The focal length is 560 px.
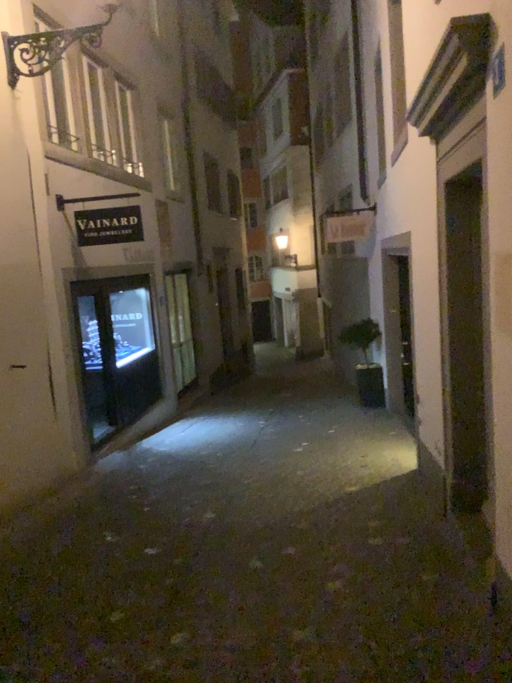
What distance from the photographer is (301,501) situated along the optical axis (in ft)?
15.5

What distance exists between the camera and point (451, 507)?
4.14 m

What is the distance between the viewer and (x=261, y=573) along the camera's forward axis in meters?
3.44

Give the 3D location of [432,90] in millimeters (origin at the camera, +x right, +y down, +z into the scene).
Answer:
(936, -1285, 2963)

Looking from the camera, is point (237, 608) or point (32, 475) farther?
point (32, 475)

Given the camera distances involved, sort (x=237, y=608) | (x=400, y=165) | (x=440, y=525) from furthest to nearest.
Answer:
(x=400, y=165), (x=440, y=525), (x=237, y=608)

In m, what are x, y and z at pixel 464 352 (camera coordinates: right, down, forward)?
(1.44, 0.12, 3.86)

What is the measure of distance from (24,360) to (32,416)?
49cm

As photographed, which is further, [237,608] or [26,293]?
[26,293]

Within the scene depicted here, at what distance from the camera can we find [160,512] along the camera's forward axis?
4559 mm

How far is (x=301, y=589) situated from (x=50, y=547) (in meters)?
1.81

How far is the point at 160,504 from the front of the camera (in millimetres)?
4746

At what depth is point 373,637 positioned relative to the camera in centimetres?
266

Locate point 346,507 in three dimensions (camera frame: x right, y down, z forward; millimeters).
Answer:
(737, 1388, 4504)

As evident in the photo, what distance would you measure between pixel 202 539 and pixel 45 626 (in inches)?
52.3

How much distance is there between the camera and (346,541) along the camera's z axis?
3.83 m

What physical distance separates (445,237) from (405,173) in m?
0.83

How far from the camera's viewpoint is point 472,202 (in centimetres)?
362

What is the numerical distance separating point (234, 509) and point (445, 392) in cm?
194

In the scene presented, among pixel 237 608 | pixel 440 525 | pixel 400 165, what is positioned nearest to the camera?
pixel 237 608

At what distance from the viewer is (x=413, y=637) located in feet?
8.69

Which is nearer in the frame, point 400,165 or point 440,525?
point 440,525

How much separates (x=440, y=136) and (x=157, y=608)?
306 centimetres
